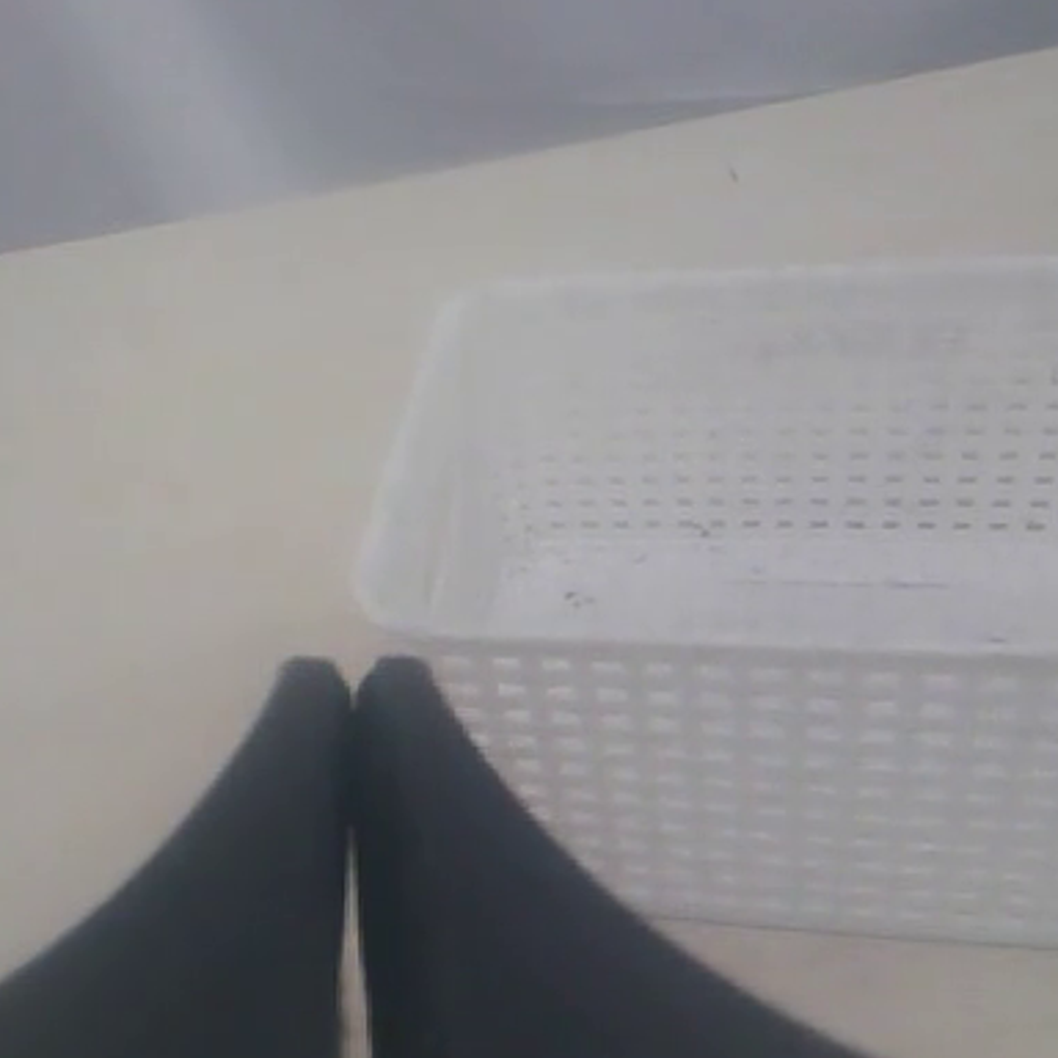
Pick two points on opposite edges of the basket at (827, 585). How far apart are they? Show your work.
Real span ≈ 17.0 cm
Edges: (801, 268), (801, 927)
Apparent span = 927 - 268 = 659 px
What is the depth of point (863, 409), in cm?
38.2
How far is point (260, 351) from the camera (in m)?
0.574
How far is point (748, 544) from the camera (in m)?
0.408
